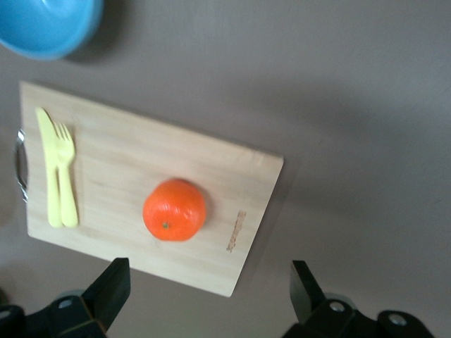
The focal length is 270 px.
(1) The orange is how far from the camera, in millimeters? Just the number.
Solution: 310
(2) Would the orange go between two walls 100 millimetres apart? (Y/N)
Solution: Y.
